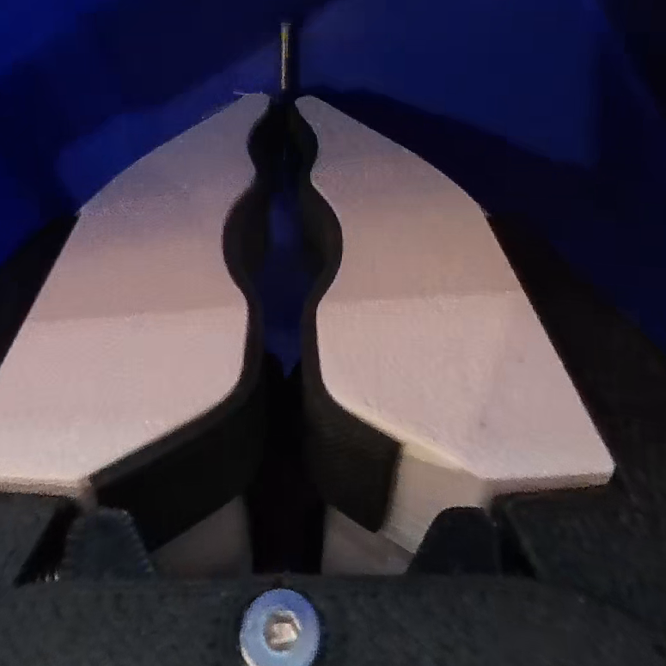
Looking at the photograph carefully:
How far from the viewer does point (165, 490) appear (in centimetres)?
7.2

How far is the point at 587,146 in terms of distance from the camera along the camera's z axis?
5.39 inches

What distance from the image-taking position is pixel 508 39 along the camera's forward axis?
0.126 metres

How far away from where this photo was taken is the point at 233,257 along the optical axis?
91 millimetres

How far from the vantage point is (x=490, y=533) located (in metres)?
0.066

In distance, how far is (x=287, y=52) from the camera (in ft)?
0.429

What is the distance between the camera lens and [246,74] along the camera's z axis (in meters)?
0.136
